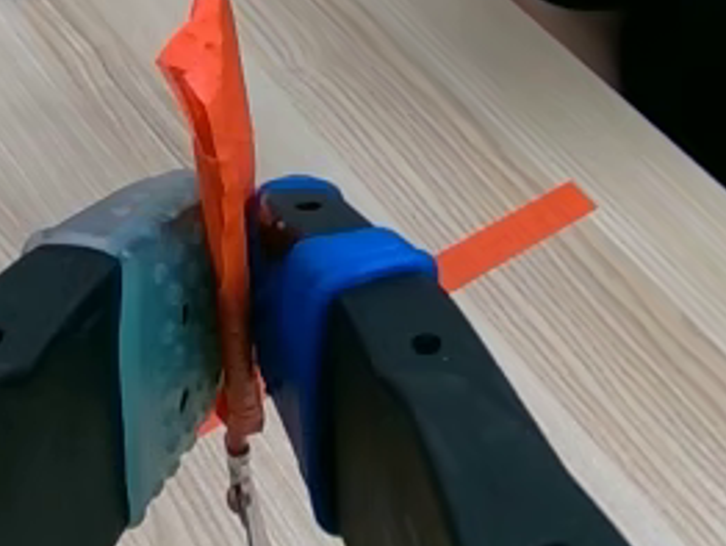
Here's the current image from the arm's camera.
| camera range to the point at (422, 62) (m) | 0.575 |
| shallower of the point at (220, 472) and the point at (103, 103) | point at (220, 472) |
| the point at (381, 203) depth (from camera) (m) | 0.519 |
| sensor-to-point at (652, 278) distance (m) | 0.508 |
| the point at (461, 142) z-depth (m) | 0.546 |
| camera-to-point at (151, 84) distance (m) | 0.549 |
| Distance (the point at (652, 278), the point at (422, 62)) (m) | 0.168 |
